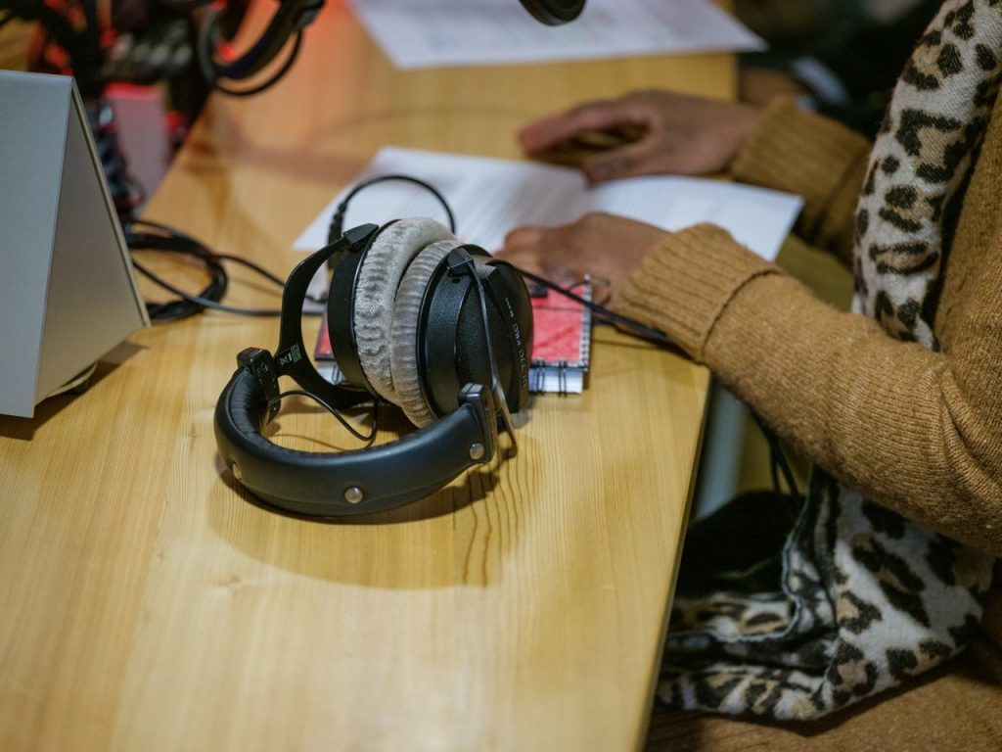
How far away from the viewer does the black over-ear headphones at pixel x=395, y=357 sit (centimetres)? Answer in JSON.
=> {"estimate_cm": 76.0}
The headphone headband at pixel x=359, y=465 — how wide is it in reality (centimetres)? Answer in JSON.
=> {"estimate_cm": 16.0}
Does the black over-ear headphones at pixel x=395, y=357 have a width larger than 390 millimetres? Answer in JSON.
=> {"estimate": false}
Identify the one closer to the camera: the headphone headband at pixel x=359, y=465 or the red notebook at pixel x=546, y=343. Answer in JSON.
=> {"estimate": "headphone headband"}
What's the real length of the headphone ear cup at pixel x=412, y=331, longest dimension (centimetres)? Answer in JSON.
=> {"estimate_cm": 9.3}
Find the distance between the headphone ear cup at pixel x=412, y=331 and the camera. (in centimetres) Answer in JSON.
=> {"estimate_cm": 75.5}
